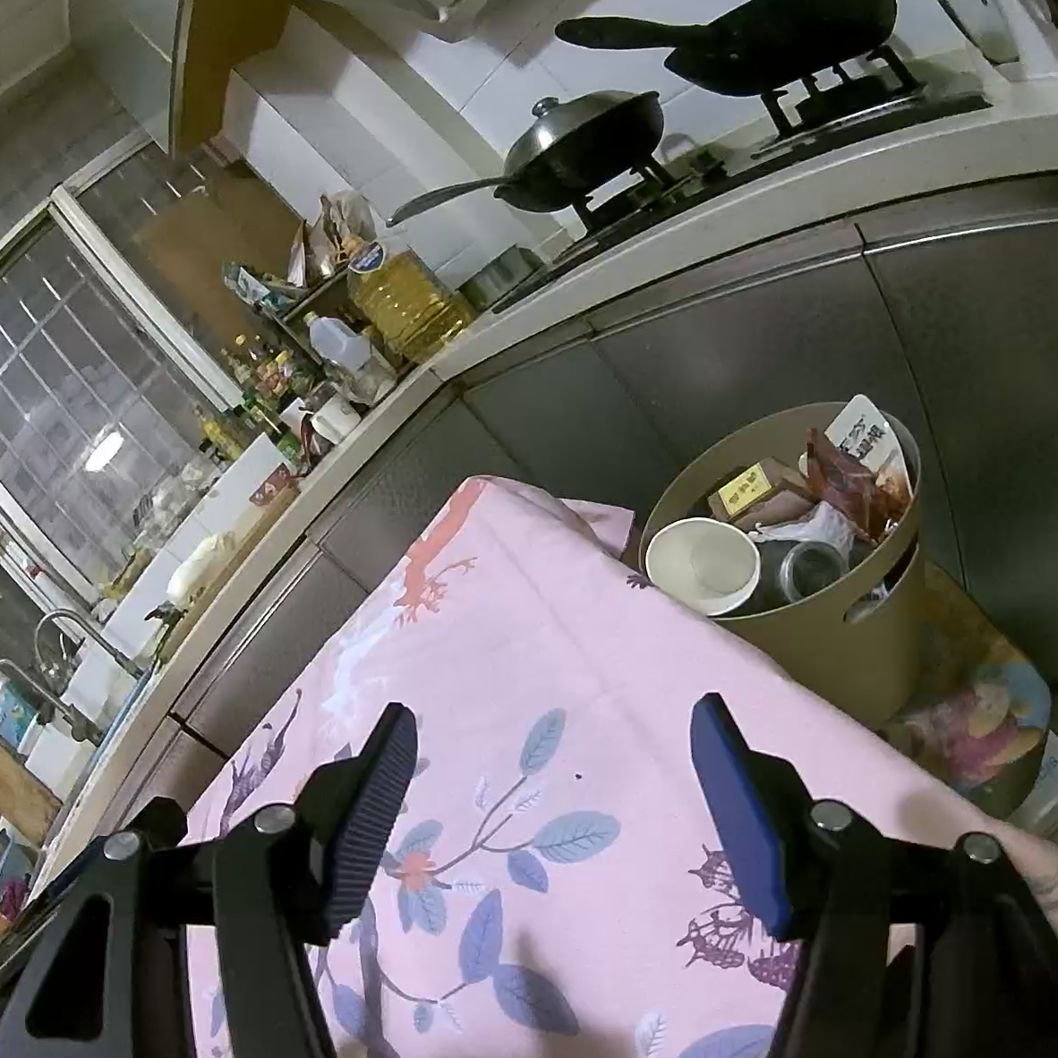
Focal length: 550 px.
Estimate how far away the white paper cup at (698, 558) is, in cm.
36.8
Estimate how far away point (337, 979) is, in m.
0.252
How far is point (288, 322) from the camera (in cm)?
109.6
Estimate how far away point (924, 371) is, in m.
0.378
